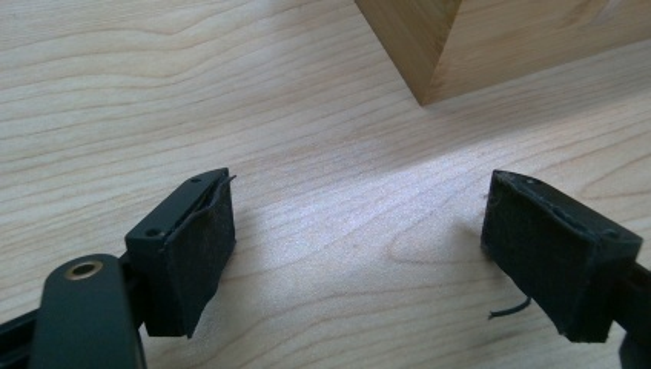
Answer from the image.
(1) Could you check if the surface at (527, 172) is closer to the camera than 5.5 cm?
Solution: no
(2) Give me the range from the camera to the surface at (307, 157). Round it.
Solution: about 12 cm
(3) Is the separation between the surface at (243, 157) and the camera under 19 cm?
Solution: yes
(4) how far away is the surface at (527, 172) from the surface at (307, 157)
Round it.
Solution: about 7 cm
(5) The surface at (74, 82) — depth? Round it.
Solution: about 13 cm
(6) In terms of distance from the camera, does the surface at (197, 23) exceed the surface at (464, 86)?
Solution: yes
(7) Range to the surface at (0, 219)? Round it.
Solution: about 11 cm
(8) In three-dimensional space, how far apart are the surface at (74, 82) and the surface at (0, 219)? Round it.
Solution: about 6 cm
